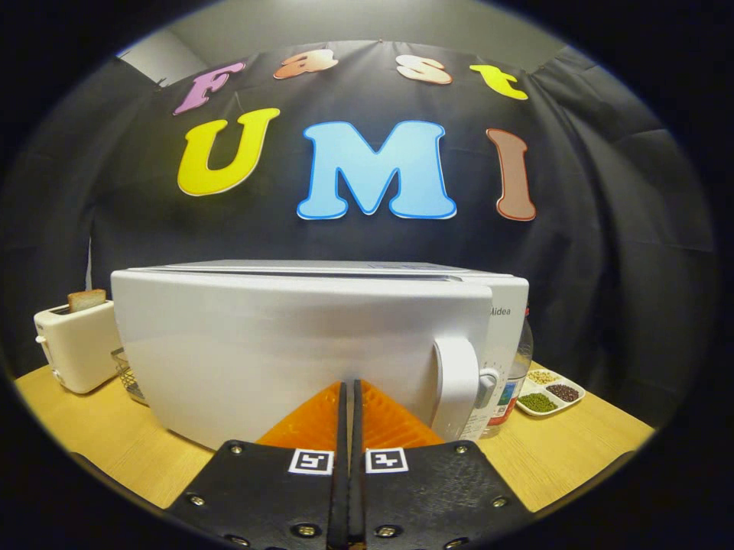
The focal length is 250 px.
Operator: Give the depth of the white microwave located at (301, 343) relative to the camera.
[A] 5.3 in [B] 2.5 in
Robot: [A] 5.3 in
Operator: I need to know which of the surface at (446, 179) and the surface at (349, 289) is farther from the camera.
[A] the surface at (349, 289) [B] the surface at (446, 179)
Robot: [B] the surface at (446, 179)
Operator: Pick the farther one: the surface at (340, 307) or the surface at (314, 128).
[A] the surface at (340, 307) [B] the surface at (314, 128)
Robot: [B] the surface at (314, 128)
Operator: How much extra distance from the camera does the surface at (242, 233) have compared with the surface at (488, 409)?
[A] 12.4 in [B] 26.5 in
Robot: [A] 12.4 in
